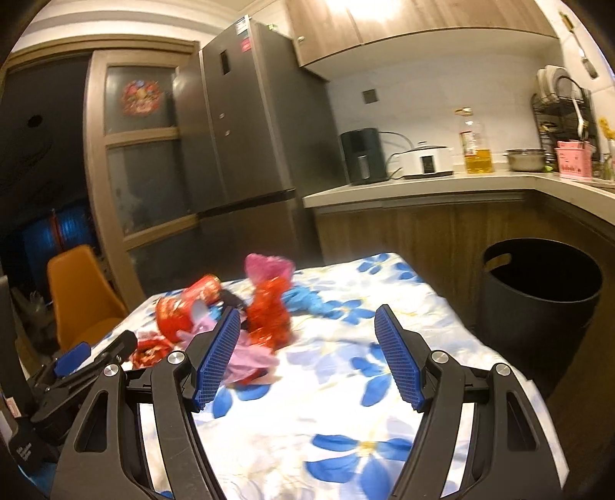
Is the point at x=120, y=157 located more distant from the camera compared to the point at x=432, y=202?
Yes.
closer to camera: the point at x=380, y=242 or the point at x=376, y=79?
The point at x=380, y=242.
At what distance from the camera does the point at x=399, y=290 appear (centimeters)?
41.5 cm.
